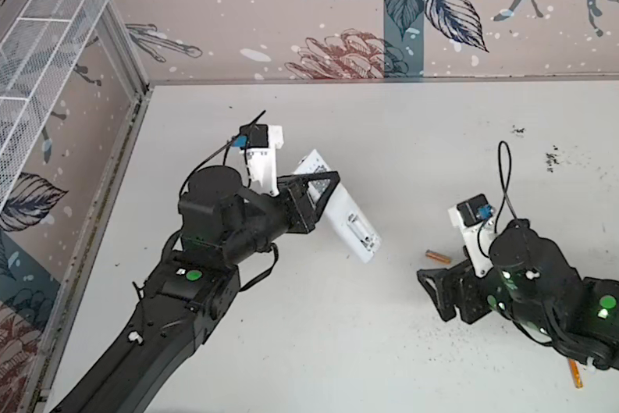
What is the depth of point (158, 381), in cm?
53.0
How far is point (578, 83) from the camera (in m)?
1.27
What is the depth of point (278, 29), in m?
1.21
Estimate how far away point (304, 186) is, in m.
0.72
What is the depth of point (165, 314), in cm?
55.2
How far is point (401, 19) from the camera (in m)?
1.19
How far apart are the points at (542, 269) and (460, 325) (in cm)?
37.5
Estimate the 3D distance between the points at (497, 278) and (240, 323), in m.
0.45
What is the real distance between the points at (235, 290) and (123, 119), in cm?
78.3
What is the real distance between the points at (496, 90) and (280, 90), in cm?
48.3
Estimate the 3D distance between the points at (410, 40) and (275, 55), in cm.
30.2
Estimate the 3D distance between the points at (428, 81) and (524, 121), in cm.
25.0
